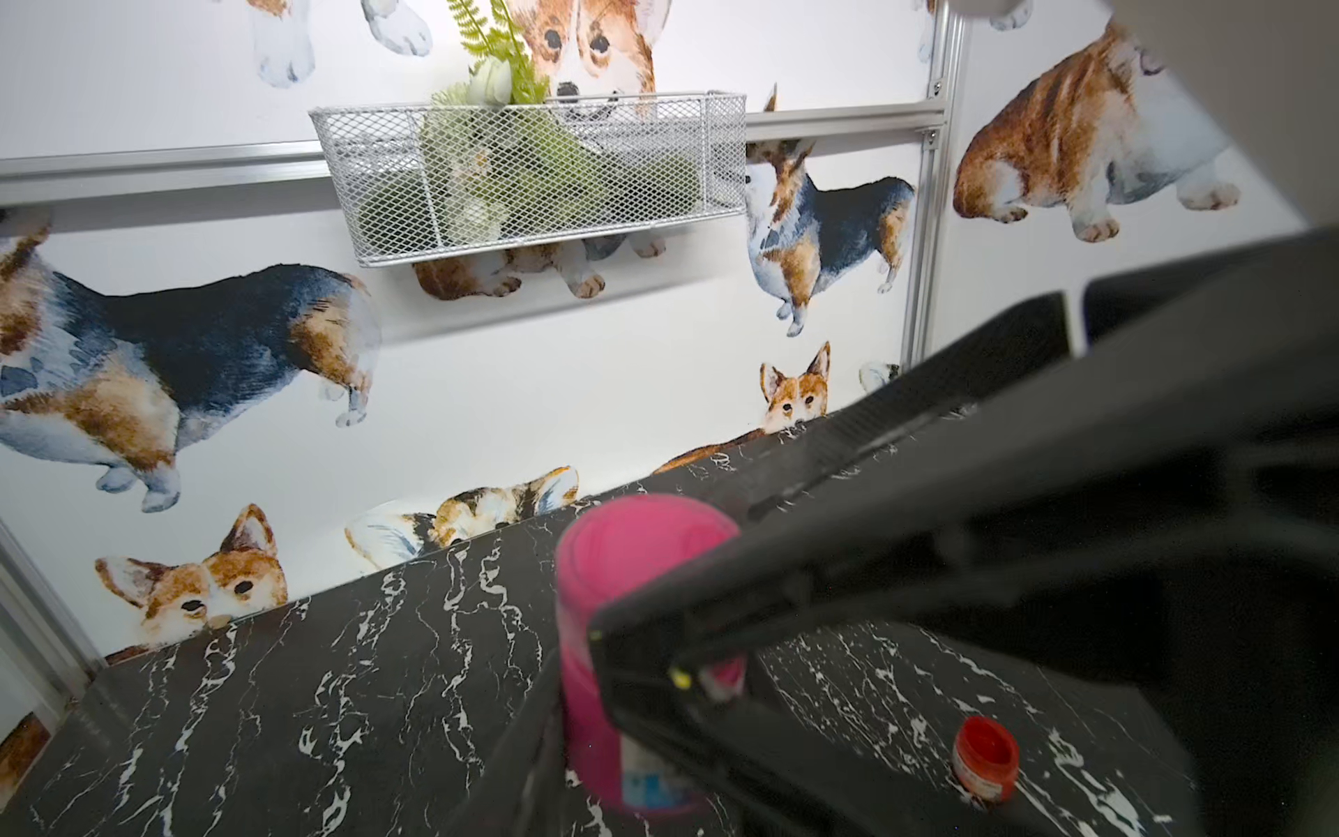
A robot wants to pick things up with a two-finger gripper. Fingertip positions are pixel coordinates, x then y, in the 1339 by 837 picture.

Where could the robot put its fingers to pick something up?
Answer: [[936, 741], [1034, 801]]

